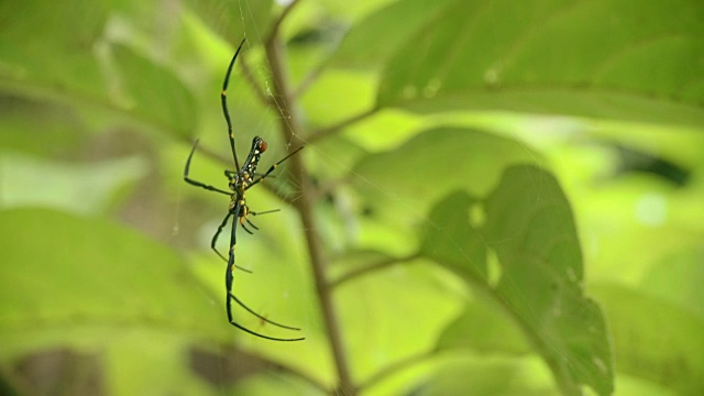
Q: What gripper opening do I need for the spider at (239, 206)?
A: 3.9 cm
Q: From where this photo was taken, how far away is the spider at (239, 206)?
A: 49.7 cm
Q: Sanity check: how long is the spider at (239, 206) really?
A: 12.0 cm
